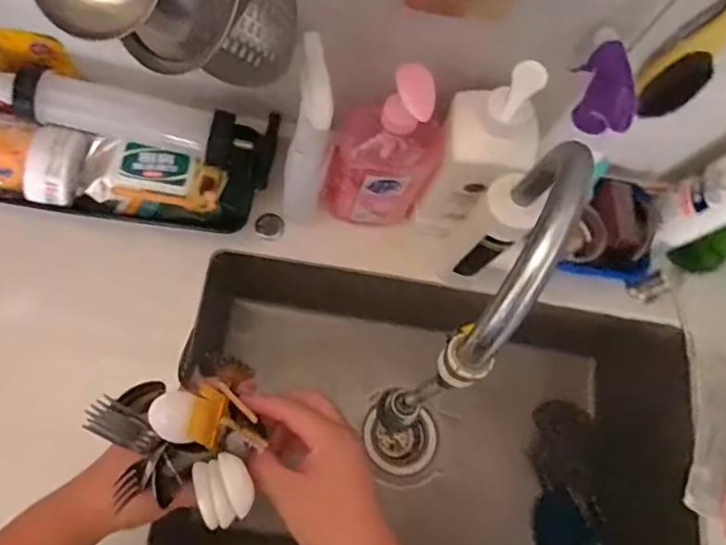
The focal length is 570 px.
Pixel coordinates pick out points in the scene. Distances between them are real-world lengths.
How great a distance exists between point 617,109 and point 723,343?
0.419 m

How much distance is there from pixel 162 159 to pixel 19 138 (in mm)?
173

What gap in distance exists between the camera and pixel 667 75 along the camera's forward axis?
1.687ft

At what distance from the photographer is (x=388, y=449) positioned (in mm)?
935

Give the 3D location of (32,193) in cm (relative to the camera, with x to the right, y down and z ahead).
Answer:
(-38.2, -9.0, 61.6)

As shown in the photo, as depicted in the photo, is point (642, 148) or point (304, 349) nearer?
point (642, 148)

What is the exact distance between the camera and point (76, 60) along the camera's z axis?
23.96 inches

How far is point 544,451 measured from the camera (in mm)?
936

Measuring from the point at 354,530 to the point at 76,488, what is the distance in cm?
22.0

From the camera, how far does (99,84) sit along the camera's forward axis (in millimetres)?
648

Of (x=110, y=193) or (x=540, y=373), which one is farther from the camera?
(x=540, y=373)

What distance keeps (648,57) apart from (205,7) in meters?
0.378

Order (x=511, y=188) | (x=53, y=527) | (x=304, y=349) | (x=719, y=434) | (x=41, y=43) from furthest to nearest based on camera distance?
(x=304, y=349) → (x=719, y=434) → (x=41, y=43) → (x=511, y=188) → (x=53, y=527)

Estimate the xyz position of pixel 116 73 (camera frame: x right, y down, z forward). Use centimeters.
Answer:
(-30.0, -24.1, 65.3)

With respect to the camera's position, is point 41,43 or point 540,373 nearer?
point 41,43

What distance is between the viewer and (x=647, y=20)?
0.492 m

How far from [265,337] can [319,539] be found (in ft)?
1.557

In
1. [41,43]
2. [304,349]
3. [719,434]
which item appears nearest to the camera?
[41,43]

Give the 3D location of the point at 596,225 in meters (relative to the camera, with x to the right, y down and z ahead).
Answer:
(0.277, -0.058, 0.726)

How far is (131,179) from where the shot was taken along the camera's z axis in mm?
652

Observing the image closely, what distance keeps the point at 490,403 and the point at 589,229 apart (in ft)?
1.191

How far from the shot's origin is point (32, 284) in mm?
1164

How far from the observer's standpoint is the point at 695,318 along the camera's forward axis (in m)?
0.758
